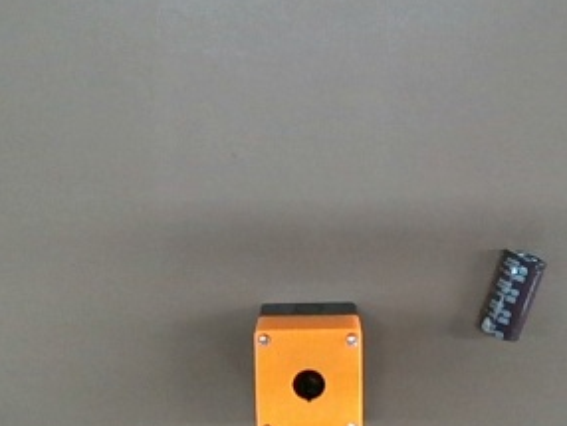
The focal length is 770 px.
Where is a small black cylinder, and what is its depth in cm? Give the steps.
Position in the image: (514, 294)
Opposite edges: (497, 337), (525, 252)
Size in the image = sqrt((525 - 497)^2 + (337 - 252)^2) = 89 px
Real size: about 6.4 cm
Depth = focal length * real size / size in the image = 770 * 6.4 / 89 = 55.4 cm
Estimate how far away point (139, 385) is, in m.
0.58
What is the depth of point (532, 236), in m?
0.56
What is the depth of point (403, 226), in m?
0.56
